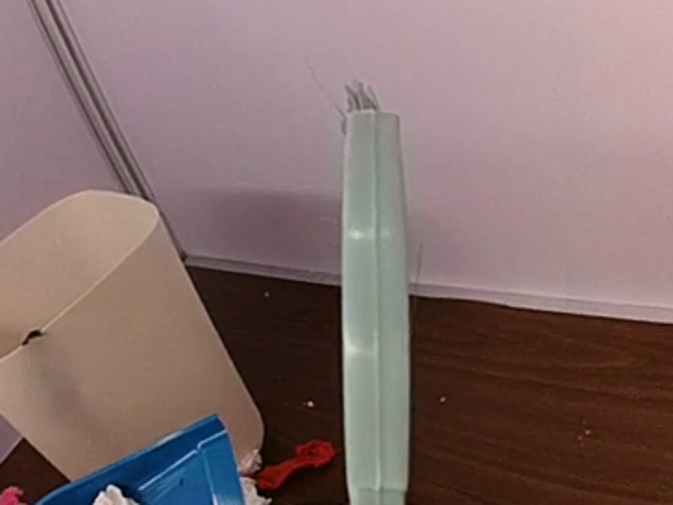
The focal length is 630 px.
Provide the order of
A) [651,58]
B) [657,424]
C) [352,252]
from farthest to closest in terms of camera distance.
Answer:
[657,424] > [651,58] > [352,252]

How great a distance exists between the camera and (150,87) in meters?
0.78

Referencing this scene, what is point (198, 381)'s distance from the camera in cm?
51.2

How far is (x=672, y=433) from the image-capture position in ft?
1.52

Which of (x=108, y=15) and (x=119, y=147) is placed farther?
(x=119, y=147)

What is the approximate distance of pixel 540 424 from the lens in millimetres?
524

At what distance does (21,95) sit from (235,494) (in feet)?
2.39

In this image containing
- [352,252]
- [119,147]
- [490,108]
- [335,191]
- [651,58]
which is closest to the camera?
[352,252]

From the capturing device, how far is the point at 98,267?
614 millimetres

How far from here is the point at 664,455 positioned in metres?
0.45

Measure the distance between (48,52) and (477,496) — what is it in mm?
770

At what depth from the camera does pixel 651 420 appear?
0.48 metres

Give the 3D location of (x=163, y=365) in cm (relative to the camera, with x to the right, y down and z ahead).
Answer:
(-13.6, 8.8, 47.6)

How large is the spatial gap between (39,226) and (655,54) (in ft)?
1.90

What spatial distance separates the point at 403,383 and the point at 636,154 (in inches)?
19.51

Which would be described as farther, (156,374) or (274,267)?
(274,267)

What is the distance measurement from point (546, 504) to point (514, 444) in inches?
2.68

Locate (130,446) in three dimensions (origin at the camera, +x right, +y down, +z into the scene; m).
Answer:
(-0.165, 0.155, 0.467)

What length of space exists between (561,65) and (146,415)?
0.45m

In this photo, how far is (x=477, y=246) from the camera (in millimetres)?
666

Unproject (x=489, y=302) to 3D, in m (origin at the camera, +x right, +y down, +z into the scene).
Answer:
(0.167, 0.055, 0.672)

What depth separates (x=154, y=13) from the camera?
69.5 centimetres

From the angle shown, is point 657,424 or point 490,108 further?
point 490,108
